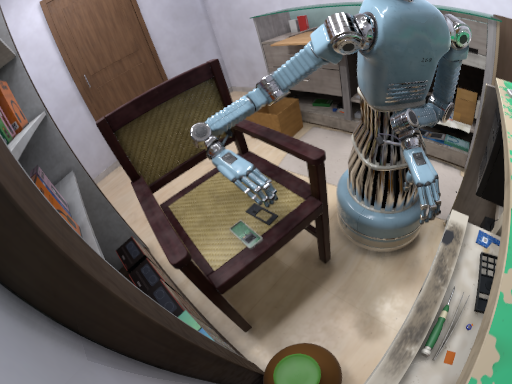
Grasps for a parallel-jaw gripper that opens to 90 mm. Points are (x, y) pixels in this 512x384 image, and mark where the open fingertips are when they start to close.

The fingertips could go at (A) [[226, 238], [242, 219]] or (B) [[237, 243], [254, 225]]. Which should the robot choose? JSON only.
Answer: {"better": "B", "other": "off_balance"}

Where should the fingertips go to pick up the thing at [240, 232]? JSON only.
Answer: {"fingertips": [[236, 241], [254, 227]]}

